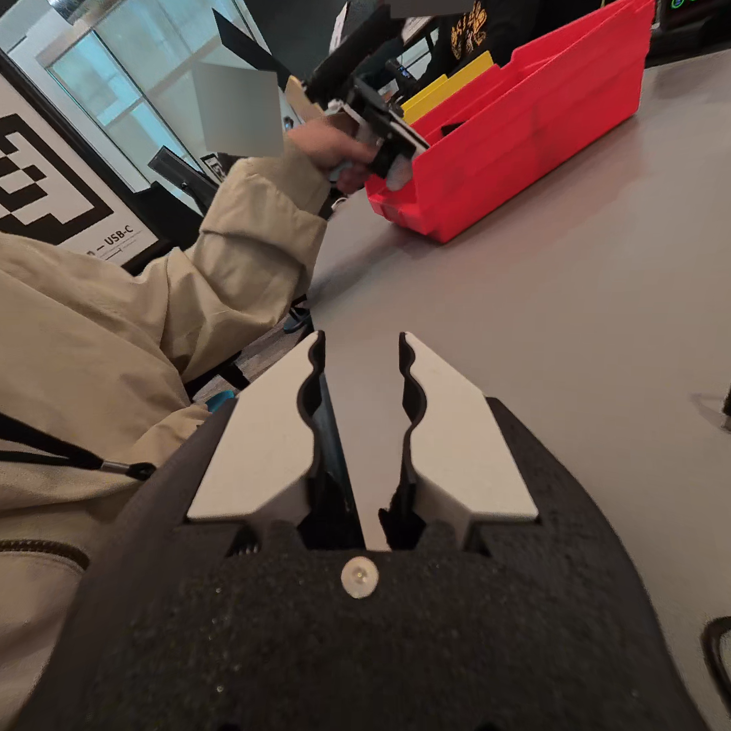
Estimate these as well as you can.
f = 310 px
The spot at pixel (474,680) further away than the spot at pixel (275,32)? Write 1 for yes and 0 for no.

0

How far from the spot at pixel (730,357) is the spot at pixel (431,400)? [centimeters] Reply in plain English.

The Euclidean distance from the spot at pixel (431,400) to the spot at pixel (730,357) measures 17.1 cm.

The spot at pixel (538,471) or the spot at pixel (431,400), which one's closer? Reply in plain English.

Between the spot at pixel (538,471) and the spot at pixel (431,400), the nearer to the camera turns out to be the spot at pixel (538,471).

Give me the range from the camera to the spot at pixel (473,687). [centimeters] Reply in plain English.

The spot at pixel (473,687) appears at a camera distance of 3.9 cm.

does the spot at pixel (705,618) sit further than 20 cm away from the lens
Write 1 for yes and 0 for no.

0

